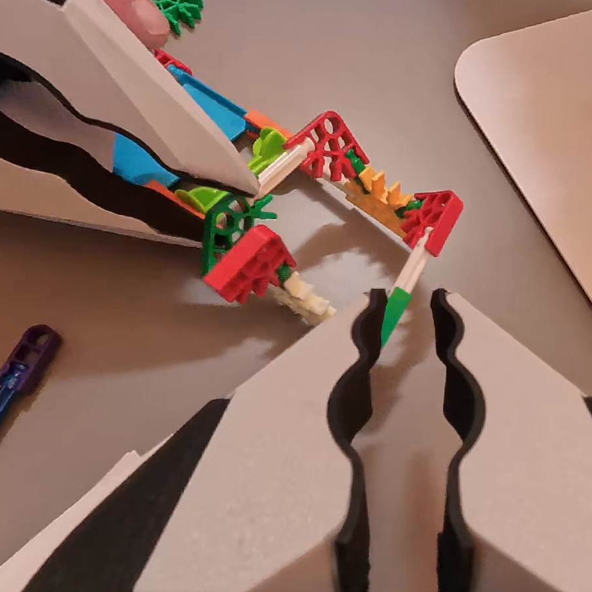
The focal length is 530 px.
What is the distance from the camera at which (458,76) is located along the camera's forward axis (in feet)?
0.839

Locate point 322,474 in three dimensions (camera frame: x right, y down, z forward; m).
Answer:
(0.004, 0.027, 0.078)

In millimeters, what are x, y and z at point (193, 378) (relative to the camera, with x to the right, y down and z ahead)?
(-34, 31, 202)

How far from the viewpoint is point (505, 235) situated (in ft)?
0.721

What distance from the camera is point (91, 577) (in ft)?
0.225

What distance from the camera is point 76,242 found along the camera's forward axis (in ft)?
0.756

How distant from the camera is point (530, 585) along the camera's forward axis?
58 millimetres

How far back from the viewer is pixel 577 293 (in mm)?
205

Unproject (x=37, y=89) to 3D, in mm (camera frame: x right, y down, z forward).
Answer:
(-78, -65, 200)

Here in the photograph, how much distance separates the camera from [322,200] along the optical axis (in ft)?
0.765

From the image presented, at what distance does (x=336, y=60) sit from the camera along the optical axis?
0.267 m

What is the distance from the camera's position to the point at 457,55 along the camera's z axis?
0.266m
